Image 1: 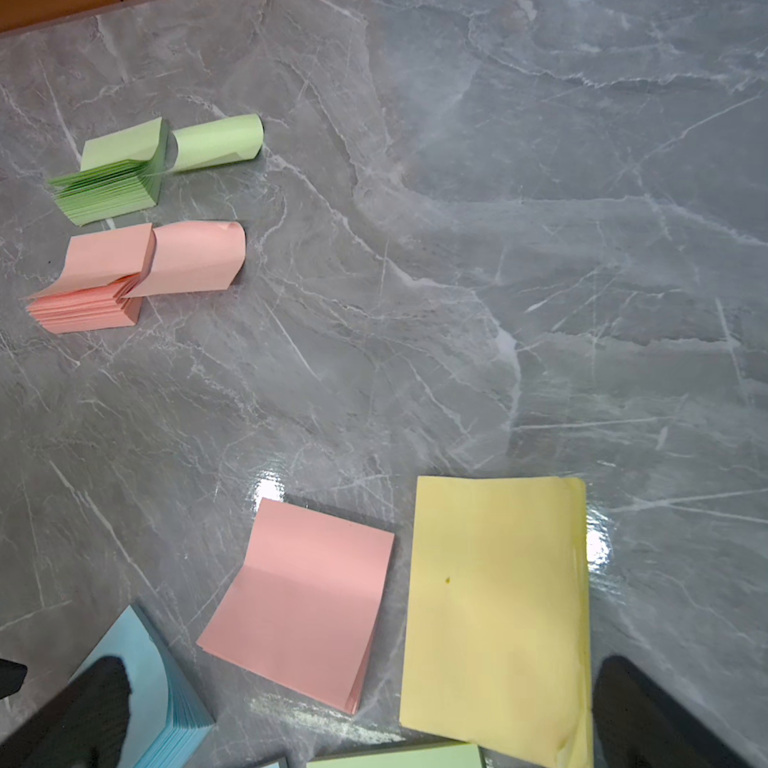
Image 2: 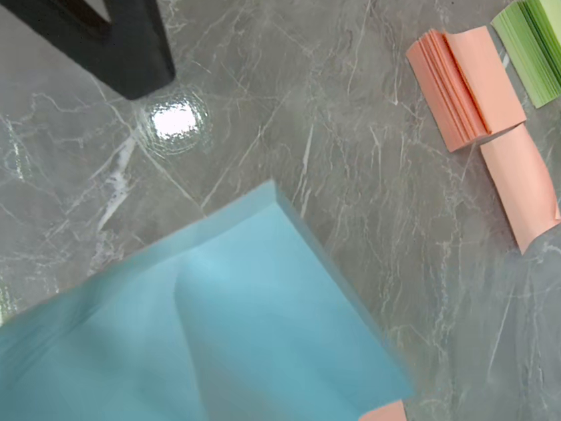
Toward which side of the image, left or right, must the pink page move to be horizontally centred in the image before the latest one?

right

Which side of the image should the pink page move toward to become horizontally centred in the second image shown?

left

